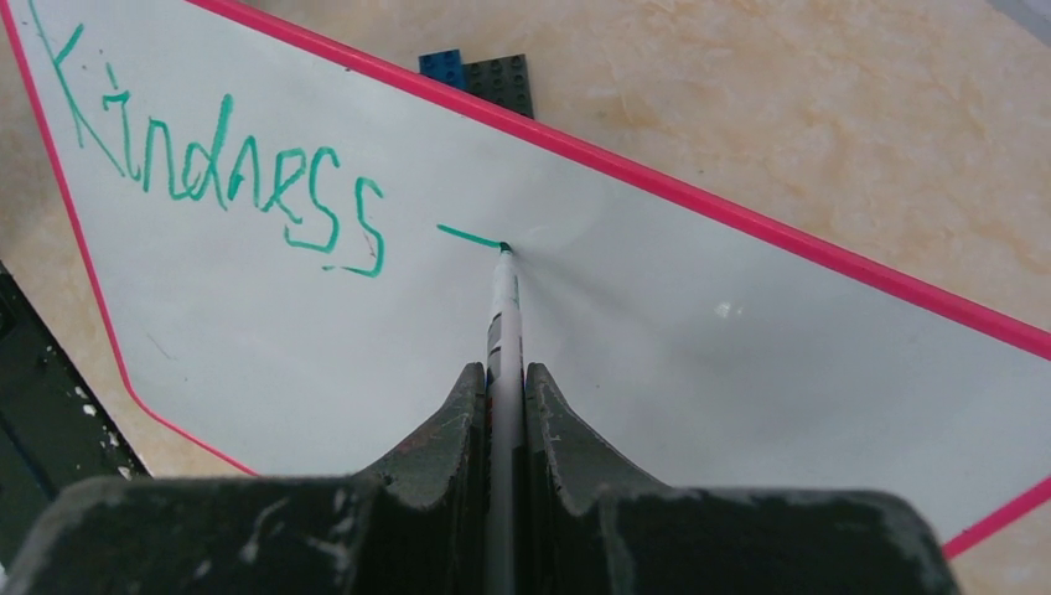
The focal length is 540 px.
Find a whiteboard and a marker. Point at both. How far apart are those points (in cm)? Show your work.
Whiteboard: pixel (767, 365), depth ≈ 17.3 cm
Marker: pixel (505, 391), depth ≈ 11.3 cm
Offset in the image plane ≈ 8.3 cm
Depth offset = 17.3 − 11.3 = 6.0 cm
Total distance = √(offset in the image plane² + depth offset²) = √(8.3² + 6.0²) = 10.2 cm
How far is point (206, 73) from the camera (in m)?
0.198
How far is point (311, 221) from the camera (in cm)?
21.8
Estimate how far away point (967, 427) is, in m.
0.155
